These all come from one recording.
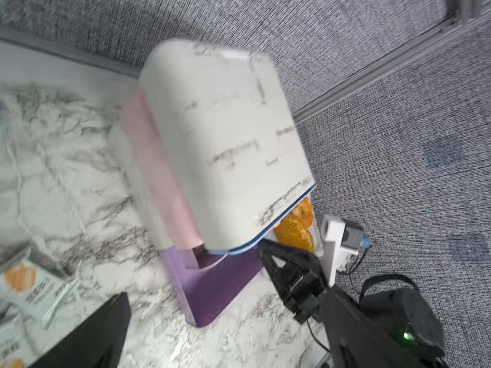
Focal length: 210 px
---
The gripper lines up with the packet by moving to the left.
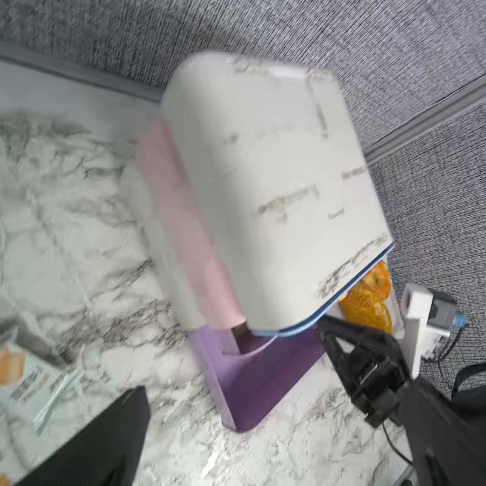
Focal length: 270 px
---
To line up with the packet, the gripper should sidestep left.
